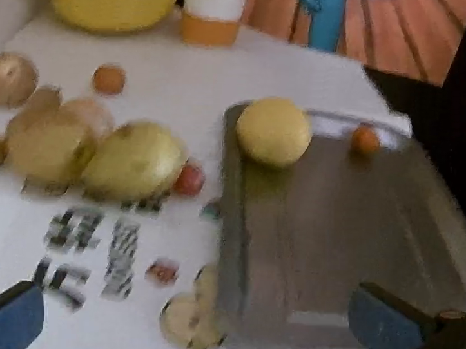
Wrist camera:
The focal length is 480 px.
- Can I get the width of the large yellow fruit located at (272,129)?
- approx. 63 mm
- i need the depth for the pale round fruit located at (7,76)
- approx. 390 mm
- Where along the depth axis is the large yellow fruit located at (272,129), counting from the camera?
- approx. 389 mm
